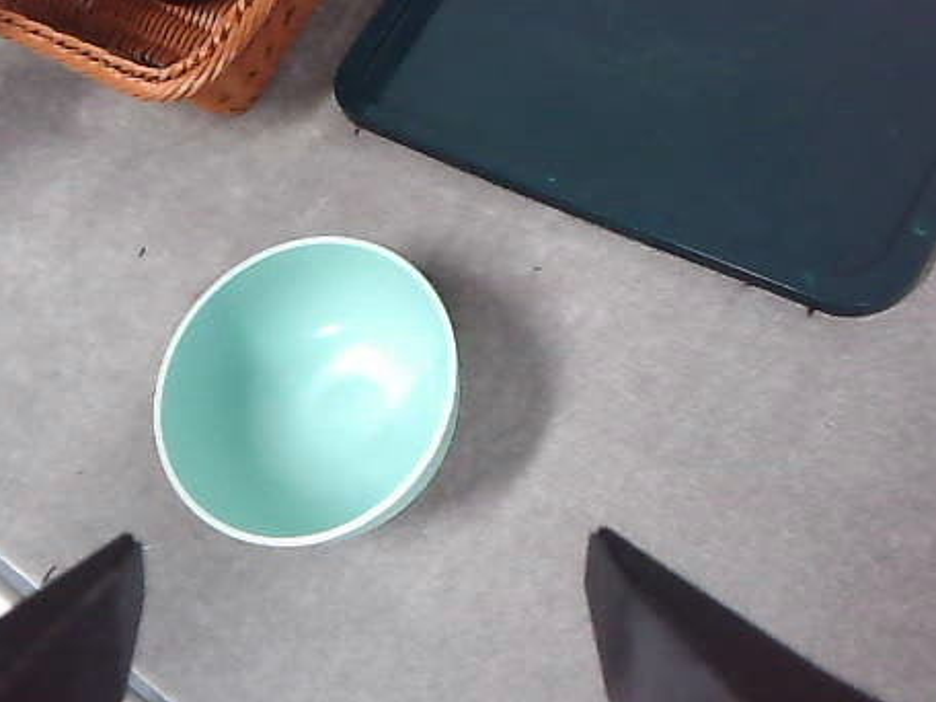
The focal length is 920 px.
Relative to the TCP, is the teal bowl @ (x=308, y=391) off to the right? No
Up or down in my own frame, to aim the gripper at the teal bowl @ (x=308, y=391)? Down
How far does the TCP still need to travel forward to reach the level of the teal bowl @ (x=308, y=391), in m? 0.258 m
